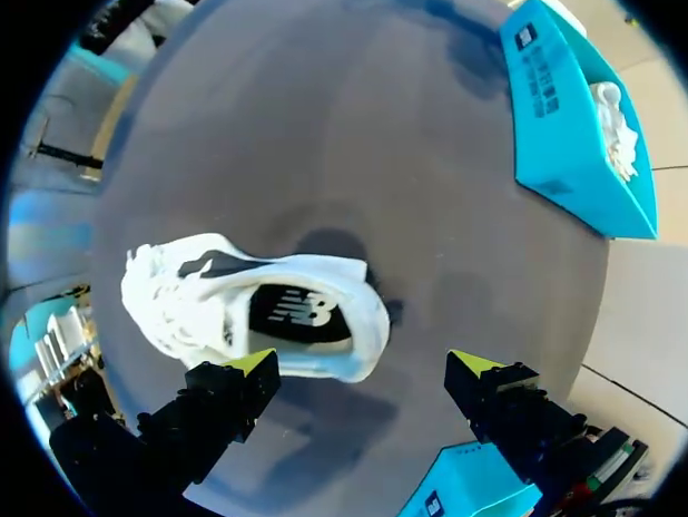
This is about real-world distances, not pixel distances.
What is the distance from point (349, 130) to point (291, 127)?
6.2cm

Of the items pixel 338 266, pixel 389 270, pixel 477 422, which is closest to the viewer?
pixel 477 422

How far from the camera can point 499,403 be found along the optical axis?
0.052 metres

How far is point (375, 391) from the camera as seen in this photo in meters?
0.243

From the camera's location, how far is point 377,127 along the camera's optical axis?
0.222 metres

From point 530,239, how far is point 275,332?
32.0cm

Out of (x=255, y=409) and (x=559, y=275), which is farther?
(x=559, y=275)

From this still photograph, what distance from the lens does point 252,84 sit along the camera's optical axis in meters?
0.213

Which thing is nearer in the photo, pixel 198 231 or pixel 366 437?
pixel 198 231

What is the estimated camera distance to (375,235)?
230mm

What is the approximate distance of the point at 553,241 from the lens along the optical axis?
0.777 feet

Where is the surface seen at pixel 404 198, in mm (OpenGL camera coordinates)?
(61, 61, -228)

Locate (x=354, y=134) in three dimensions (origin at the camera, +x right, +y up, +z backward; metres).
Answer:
(0.009, 0.131, -0.222)

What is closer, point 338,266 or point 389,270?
point 338,266

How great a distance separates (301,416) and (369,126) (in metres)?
0.348

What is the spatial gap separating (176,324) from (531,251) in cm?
38.7

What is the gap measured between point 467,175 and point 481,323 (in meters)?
0.177

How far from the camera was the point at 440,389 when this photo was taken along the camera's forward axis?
0.246m

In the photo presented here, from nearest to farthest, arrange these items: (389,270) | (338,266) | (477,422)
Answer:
(477,422) → (338,266) → (389,270)

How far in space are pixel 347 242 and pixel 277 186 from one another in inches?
3.61

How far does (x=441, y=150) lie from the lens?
22.5cm

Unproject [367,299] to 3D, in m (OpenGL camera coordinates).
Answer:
(0.016, -0.027, -0.152)

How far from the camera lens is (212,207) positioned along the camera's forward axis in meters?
0.223
